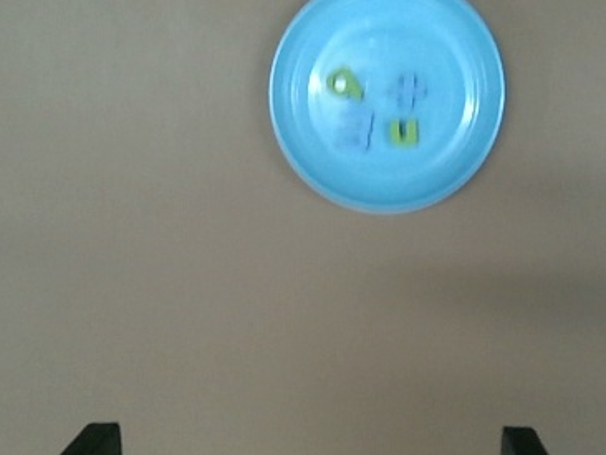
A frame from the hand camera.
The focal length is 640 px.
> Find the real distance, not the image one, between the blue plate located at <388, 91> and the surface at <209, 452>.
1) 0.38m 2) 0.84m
1
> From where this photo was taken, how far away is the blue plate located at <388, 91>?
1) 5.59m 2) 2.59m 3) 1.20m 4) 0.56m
4
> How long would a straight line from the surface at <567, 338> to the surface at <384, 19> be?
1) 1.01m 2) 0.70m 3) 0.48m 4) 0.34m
4
